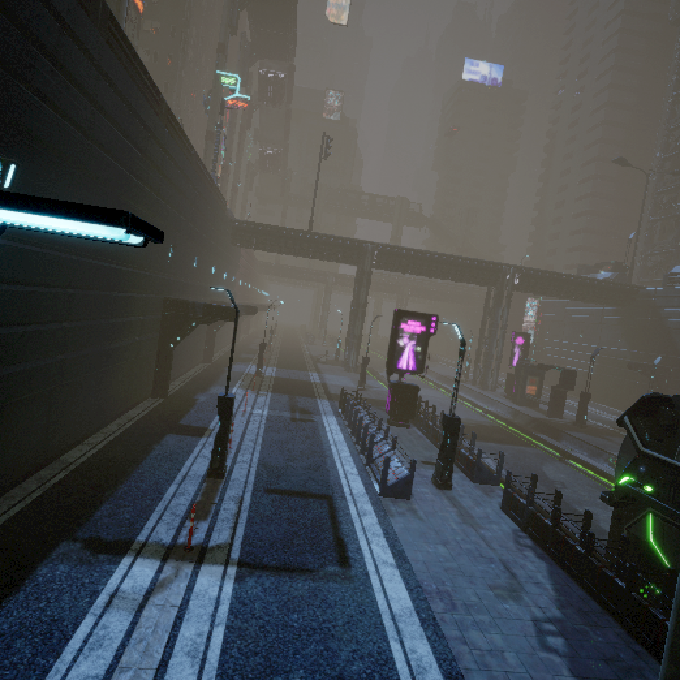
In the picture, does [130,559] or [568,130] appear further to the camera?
[568,130]

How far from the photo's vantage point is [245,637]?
6.88 meters

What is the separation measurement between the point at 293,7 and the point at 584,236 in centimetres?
5674

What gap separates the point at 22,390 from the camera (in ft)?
31.7

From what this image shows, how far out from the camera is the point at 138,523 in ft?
31.2

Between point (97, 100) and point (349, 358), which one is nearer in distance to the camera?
point (97, 100)

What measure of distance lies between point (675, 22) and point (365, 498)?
7956 cm

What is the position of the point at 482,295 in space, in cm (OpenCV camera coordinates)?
(2549, -818, 7597)

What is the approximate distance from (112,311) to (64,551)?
8267 mm

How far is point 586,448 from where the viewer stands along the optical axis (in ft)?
83.2

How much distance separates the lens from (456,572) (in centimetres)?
978

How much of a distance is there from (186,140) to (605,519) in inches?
1021

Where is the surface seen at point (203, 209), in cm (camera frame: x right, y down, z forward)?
(-842, -808, 2509)

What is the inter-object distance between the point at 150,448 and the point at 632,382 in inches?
1714

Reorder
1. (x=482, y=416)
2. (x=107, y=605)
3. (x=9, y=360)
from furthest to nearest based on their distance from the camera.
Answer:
(x=482, y=416) → (x=9, y=360) → (x=107, y=605)

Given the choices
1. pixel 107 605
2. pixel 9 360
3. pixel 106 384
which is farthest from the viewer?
pixel 106 384

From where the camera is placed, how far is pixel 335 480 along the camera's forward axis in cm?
1383

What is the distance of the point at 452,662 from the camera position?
282 inches

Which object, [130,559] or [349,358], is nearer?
[130,559]

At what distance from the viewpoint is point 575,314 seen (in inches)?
1972

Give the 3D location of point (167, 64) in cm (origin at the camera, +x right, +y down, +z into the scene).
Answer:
(-1877, -2991, 4355)

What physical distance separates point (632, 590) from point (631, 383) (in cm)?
3892

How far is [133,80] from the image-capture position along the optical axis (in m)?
14.2
